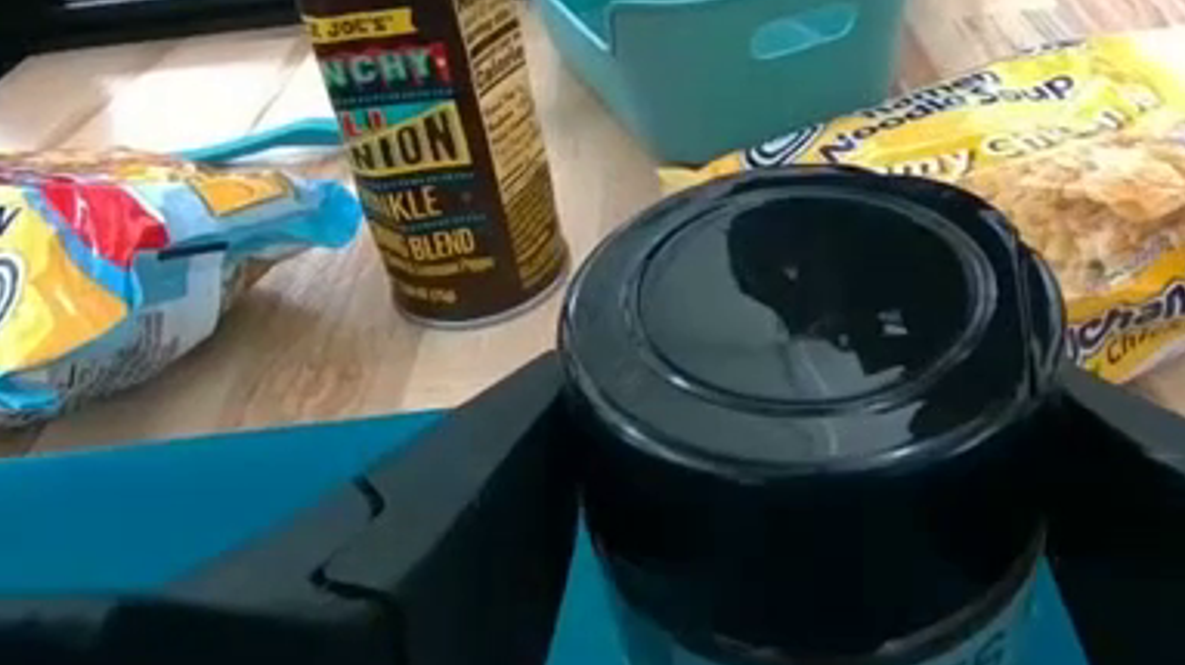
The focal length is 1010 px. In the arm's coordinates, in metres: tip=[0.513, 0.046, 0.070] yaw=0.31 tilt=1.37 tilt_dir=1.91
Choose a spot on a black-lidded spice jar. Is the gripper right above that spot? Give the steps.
Black-lidded spice jar: pixel (815, 453)
Going straight down, the gripper lands at: (810, 398)
Gap right in the picture ~ 0.000 m
Gap up in the picture ~ -0.027 m
Picture right, in the arm's axes = (cos(yaw), sin(yaw)) = (cos(0.31), sin(0.31)) = (0.952, 0.305)
Picture up, in the arm's axes = (-sin(yaw), cos(yaw)) = (-0.305, 0.952)
Move = gap right * picture right + gap up * picture up = 0.000 * (0.952, 0.305) + (-0.027) * (-0.305, 0.952) = (0.008, -0.026) m
New position = tip + move = (0.513, 0.046) + (0.008, -0.026) = (0.521, 0.020) m
Distance to move = sqrt(0.008**2 + (-0.026)**2) = 0.027 m
Lined up (within 0.02 m)? 0.027 >= 0.02, so no
